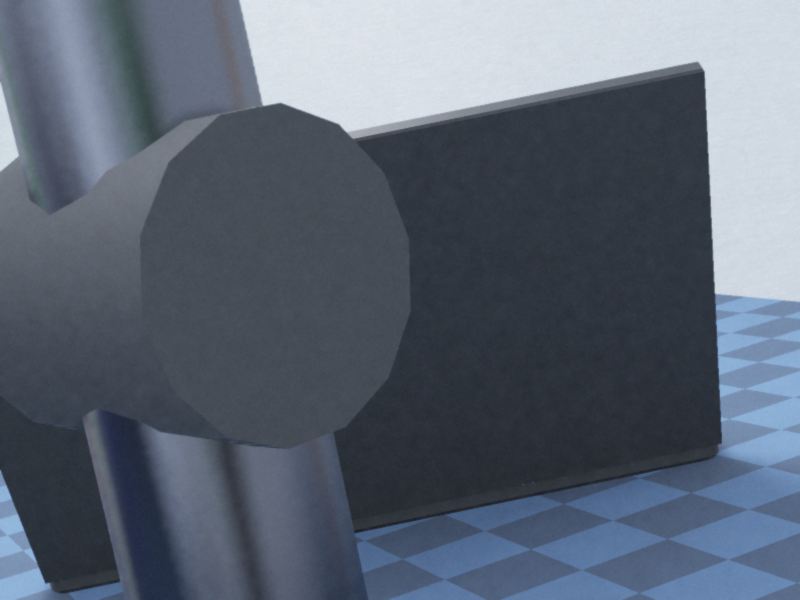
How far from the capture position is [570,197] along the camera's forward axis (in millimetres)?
643

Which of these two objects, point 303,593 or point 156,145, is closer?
point 156,145

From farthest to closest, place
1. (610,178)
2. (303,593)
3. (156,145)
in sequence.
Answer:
(610,178) → (303,593) → (156,145)

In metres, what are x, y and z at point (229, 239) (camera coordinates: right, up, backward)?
(-0.036, 0.013, -0.344)

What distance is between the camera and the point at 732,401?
82.5cm

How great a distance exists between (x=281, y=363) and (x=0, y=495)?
0.632 meters

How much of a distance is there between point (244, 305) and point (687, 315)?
1.221ft

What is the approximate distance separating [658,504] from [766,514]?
0.054 meters

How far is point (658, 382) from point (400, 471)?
11.9 centimetres

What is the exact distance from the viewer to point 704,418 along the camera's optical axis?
719 millimetres

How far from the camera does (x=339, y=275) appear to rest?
0.364 m

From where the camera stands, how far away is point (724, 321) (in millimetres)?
1021

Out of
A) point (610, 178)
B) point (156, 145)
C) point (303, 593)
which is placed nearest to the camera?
point (156, 145)

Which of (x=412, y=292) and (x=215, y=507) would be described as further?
(x=412, y=292)

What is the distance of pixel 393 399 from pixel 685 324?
5.02 inches

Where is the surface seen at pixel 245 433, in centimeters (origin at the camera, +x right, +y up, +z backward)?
(-3.3, -2.8, -34.6)

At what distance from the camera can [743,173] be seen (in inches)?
121.72

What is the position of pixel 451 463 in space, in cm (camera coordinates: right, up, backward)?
(2.3, -7.2, -71.4)

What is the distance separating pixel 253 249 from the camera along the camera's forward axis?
13.70 inches

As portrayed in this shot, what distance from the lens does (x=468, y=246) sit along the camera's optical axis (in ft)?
2.132

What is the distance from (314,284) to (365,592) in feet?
0.266

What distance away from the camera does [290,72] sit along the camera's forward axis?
10.060 ft

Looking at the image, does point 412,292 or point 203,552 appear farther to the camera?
point 412,292
